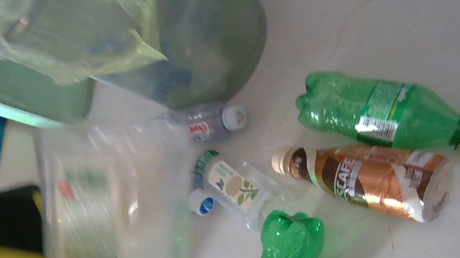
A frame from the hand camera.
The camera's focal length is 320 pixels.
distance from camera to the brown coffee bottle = 27.5 centimetres
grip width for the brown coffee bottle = 5.3 centimetres
